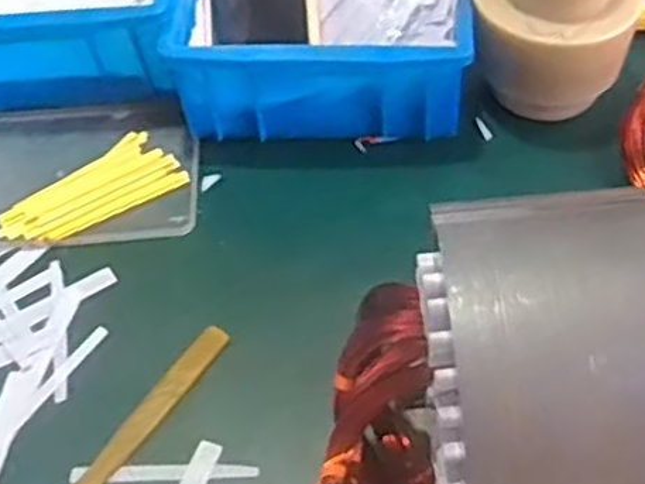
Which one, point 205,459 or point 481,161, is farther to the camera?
point 481,161

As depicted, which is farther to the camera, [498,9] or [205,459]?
[498,9]

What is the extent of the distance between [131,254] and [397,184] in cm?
17.9

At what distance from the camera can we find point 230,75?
56.5 cm

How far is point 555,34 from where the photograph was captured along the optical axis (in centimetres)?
52.8

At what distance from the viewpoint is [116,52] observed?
596 mm

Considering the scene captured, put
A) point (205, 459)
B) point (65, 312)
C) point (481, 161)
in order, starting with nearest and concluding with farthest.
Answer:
point (205, 459)
point (65, 312)
point (481, 161)

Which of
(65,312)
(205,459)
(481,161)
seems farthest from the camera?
(481,161)

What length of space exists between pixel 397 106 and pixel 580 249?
288 millimetres

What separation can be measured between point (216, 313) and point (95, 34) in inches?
8.23

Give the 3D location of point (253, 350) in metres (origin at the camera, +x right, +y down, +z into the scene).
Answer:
(-0.038, 0.062, 0.510)

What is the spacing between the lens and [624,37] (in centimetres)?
56.2

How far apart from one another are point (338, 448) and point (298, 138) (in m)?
0.27

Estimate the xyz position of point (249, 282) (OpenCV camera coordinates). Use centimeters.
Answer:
(-4.3, 2.5, 53.9)

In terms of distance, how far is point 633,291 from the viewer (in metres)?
0.29

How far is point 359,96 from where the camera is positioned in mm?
571

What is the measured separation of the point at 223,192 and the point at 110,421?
0.17 m

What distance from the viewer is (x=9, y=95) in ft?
2.07

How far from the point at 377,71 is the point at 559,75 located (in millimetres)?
127

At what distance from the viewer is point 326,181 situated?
59.3 centimetres

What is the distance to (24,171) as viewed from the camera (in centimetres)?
60.8

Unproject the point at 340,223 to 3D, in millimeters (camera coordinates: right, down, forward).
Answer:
(14, -13, 570)

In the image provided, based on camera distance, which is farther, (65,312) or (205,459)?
(65,312)
